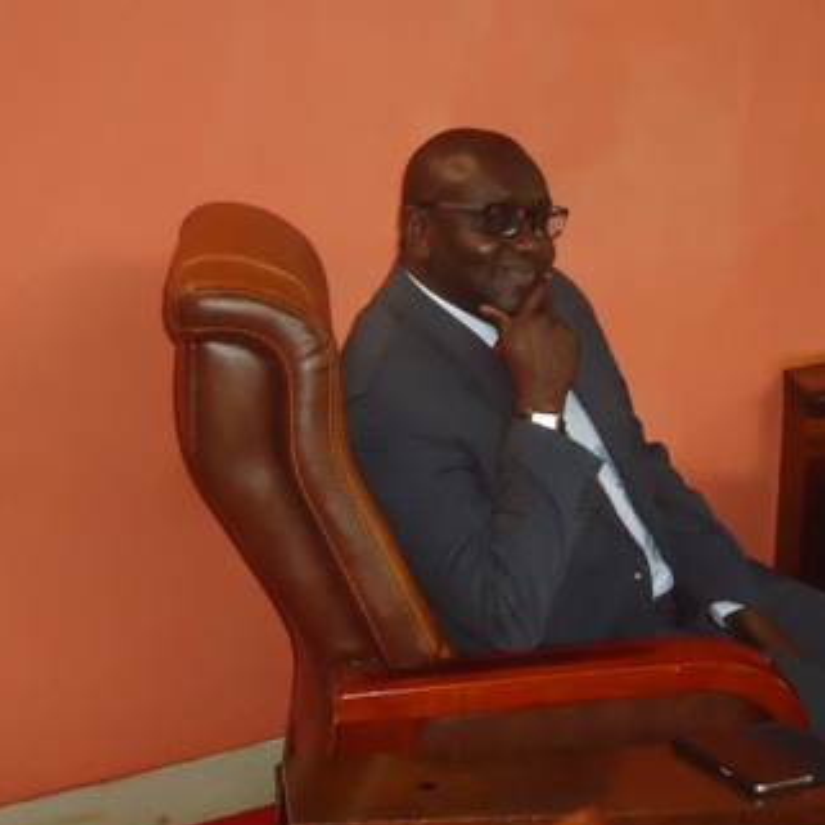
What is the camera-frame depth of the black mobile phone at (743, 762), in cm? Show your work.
Edge pixels: (671, 740), (814, 780)
Physical size across the line of sight ≈ 15.1 cm
Size in pixels = √((814 - 671)² + (780 - 740)²) = 148 px
Focal length ≈ 1850 px
Depth = focal length × physical size / size in pixels = 1850 × 15.1 / 148 = 188.8 cm
